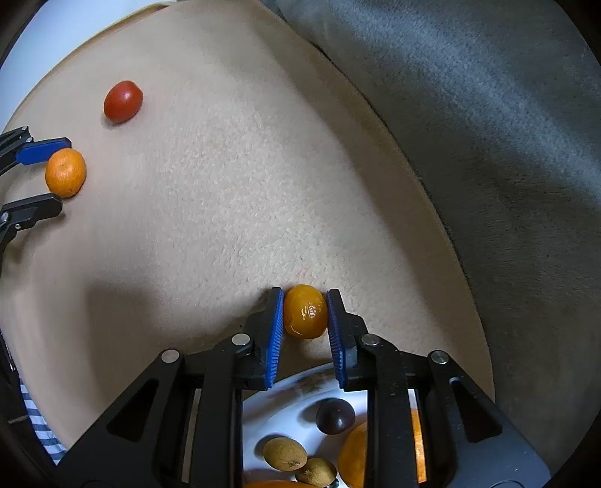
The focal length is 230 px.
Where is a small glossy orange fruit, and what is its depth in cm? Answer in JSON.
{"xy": [304, 316], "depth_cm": 10.8}
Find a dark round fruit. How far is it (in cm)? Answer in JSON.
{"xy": [335, 416], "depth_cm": 9.1}
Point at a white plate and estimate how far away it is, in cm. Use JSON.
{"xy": [286, 394], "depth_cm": 10.3}
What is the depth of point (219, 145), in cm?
13.2
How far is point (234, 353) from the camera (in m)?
0.068
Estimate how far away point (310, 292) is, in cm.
11.5
